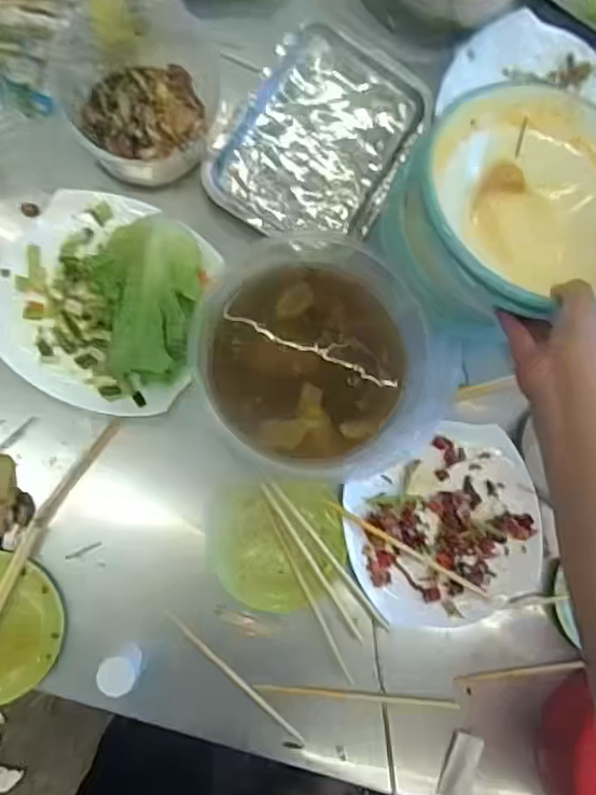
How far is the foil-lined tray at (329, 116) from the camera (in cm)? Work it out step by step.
Edge pixels: (375, 46), (263, 236)
True size ≈ 25.3 cm
Size in the image = √((375 - 263)² + (236 - 46)²) = 221 px
Focal length ≈ 680 px
Depth = focal length · true size / size in the image = 680 · 25.3 / 221 = 77.8 cm
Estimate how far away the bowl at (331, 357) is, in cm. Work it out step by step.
Edge pixels: (191, 362), (436, 362)
True size ≈ 25.6 cm
Size in the image = 436 - 191 = 245 px
Depth = focal length · true size / size in the image = 680 · 25.6 / 245 = 71.1 cm
